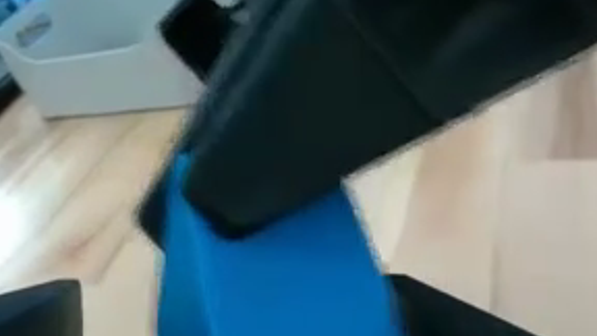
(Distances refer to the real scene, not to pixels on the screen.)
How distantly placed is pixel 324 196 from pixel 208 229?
0.69 inches

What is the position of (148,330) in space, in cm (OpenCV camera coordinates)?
(-7.4, 8.0, 32.1)

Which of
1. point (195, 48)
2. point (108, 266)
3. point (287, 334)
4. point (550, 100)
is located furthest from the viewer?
point (550, 100)

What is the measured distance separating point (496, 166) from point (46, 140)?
0.348 metres

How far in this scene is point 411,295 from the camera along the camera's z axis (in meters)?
0.100

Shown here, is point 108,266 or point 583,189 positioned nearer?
point 583,189

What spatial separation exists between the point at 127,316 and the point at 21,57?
295 millimetres

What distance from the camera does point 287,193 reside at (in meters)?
0.097

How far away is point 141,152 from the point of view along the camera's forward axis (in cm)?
47.7

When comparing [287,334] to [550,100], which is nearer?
[287,334]

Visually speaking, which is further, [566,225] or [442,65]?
[566,225]

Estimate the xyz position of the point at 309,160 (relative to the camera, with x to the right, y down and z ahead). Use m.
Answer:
(0.001, -0.001, 0.098)

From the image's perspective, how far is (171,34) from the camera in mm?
205

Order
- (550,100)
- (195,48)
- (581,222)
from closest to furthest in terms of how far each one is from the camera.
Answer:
(195,48) < (581,222) < (550,100)

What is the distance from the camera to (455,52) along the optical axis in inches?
4.14

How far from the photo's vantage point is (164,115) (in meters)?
0.516

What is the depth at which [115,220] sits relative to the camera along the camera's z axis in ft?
1.347

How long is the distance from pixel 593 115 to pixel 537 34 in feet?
1.017

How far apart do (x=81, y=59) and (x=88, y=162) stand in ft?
0.281

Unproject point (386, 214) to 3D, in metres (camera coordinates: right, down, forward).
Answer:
(0.043, 0.024, 0.360)

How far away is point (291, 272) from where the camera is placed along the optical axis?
0.323ft

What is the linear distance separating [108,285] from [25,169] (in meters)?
0.189

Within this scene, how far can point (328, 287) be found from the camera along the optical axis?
0.099 meters
